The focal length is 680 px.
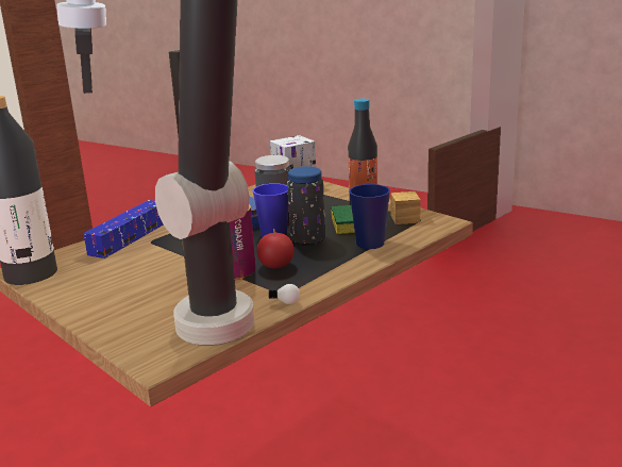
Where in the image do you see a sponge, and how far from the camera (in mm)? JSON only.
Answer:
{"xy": [342, 219], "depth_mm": 1315}

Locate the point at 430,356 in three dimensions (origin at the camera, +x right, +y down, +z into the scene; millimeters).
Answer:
(431, 445, 2485)

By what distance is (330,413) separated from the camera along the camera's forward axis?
221.6 cm

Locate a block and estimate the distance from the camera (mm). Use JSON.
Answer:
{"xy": [405, 207], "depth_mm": 1337}

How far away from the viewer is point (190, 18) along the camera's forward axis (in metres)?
0.78

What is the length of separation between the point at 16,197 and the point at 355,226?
1.883 feet

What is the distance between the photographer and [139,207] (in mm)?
1368

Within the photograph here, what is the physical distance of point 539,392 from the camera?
226.4 centimetres

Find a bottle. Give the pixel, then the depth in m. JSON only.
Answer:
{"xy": [14, 197], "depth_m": 1.117}

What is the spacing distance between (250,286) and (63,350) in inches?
69.65

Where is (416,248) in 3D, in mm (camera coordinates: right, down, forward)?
(191, 27, 1240)

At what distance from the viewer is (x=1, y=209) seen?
1121 millimetres

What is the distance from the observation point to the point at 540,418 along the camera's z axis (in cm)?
214.1

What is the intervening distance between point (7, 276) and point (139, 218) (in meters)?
0.26

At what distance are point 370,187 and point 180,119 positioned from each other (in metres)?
0.49

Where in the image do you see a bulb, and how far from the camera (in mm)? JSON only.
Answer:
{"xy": [286, 294], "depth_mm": 1049}

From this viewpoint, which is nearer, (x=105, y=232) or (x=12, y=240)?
(x=12, y=240)

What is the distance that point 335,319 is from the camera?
2762 millimetres

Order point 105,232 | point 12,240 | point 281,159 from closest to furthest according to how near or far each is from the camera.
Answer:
1. point 12,240
2. point 105,232
3. point 281,159

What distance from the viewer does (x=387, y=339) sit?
102.52 inches
